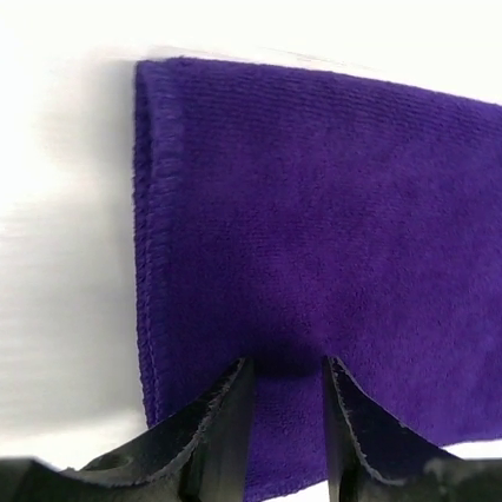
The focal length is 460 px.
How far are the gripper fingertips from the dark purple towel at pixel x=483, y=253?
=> About 0.079 metres
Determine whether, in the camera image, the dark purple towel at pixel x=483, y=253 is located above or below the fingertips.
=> Above
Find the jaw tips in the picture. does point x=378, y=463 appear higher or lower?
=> Lower
